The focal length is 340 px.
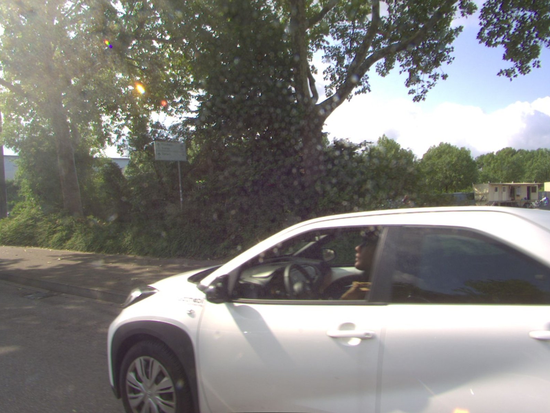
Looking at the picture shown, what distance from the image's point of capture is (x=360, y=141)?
8.32 m

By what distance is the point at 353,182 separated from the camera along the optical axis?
332 inches

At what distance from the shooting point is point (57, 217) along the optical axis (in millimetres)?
14083

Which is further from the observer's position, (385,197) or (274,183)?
(274,183)

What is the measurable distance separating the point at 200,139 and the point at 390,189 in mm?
7133

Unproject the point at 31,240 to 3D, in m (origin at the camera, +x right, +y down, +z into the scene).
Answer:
(-10.39, 1.37, 14.13)

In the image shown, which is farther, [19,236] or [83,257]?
[19,236]

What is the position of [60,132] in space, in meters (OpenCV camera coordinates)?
(-9.38, -3.10, 14.60)

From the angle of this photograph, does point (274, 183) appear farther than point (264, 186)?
No

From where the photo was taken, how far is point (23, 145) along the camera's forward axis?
1600cm

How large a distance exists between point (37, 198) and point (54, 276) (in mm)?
9618

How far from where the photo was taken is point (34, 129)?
14361 mm

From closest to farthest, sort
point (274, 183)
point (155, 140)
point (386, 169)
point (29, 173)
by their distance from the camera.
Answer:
point (386, 169) < point (274, 183) < point (155, 140) < point (29, 173)

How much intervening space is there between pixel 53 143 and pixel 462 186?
50.3 meters

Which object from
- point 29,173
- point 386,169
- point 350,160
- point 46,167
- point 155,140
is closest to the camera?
point 386,169

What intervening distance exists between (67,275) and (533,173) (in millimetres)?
69302

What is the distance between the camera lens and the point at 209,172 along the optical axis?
35.5 ft

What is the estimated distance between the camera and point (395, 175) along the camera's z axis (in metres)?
7.17

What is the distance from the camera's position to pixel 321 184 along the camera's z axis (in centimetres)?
870

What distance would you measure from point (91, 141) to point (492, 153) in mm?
56322

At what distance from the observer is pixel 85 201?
16.9 metres

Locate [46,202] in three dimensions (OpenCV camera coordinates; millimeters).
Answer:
(-10496, -193, 15295)

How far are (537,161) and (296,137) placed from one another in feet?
217
